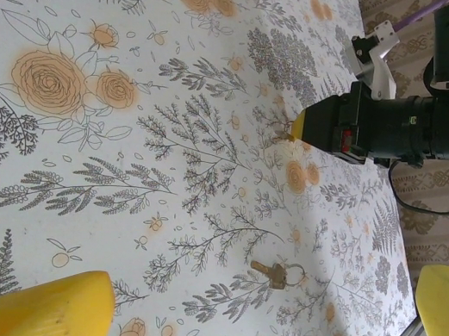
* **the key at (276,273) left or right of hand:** Right
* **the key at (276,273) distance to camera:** 0.328 metres
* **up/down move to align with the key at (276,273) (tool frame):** Down 0.169 metres
